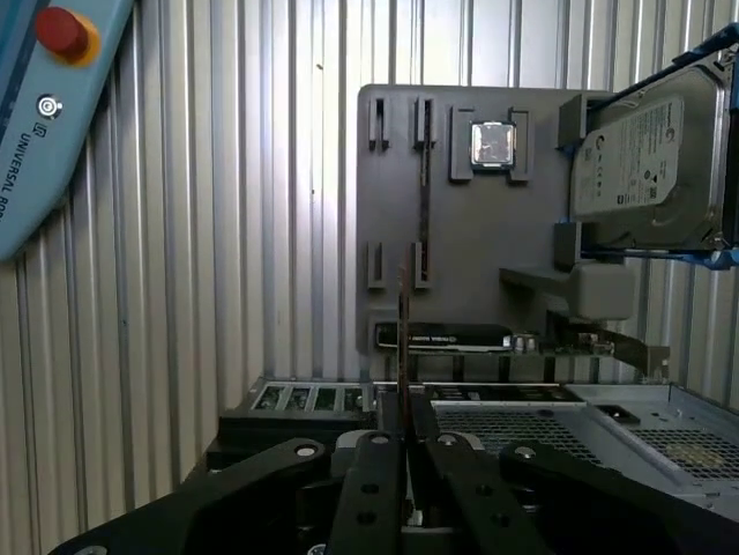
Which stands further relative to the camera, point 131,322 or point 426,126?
point 131,322

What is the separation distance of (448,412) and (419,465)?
21.3cm

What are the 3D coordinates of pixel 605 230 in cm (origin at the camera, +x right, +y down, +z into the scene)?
(16.2, -3.6, 31.3)

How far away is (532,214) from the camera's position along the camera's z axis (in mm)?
366

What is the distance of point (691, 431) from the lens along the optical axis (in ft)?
1.061

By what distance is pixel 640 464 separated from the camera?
24.5 cm

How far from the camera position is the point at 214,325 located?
0.370m

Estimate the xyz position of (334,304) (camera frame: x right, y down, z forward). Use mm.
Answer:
(-29, 18, 373)

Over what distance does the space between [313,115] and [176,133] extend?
109 mm

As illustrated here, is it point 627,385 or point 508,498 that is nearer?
point 508,498

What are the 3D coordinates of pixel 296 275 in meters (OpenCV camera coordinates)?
(-0.060, -0.006, 0.370)

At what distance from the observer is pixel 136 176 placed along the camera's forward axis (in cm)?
35.7

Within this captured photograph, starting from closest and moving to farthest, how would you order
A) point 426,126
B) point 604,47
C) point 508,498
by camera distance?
point 508,498 < point 426,126 < point 604,47

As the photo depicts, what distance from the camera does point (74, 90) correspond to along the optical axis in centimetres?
32.0

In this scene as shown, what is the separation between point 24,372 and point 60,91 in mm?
225

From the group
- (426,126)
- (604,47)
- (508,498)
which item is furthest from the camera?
(604,47)

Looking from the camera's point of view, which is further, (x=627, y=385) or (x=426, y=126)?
(x=627, y=385)

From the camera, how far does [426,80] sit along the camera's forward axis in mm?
360

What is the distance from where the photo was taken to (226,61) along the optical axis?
0.354m

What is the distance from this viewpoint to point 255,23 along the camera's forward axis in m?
0.353

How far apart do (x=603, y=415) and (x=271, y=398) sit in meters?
0.233

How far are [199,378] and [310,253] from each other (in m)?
0.138

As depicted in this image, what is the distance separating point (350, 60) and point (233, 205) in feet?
0.481
